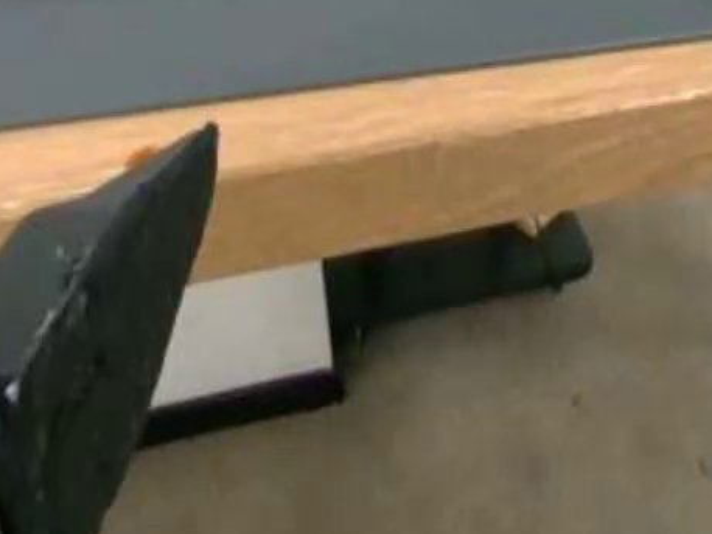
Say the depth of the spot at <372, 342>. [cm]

121.1 cm or so.

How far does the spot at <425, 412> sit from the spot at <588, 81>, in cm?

Somewhere around 95.5 cm.

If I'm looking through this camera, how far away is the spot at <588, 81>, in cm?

Looks like 18.3 cm.

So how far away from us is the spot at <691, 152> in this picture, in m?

About 0.185 m.

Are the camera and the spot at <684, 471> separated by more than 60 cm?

Yep.

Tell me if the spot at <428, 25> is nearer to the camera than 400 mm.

Yep.

